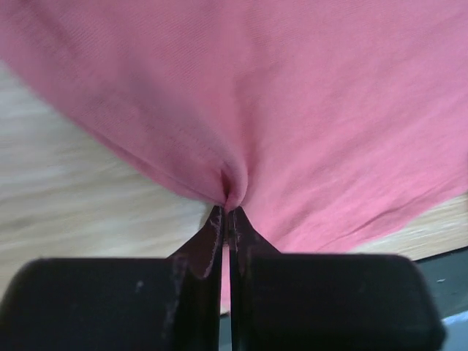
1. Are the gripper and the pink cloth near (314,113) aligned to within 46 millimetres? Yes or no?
No
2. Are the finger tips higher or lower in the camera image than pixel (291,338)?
Higher
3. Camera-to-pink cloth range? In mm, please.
Around 137 millimetres
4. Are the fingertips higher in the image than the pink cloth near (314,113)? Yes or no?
No
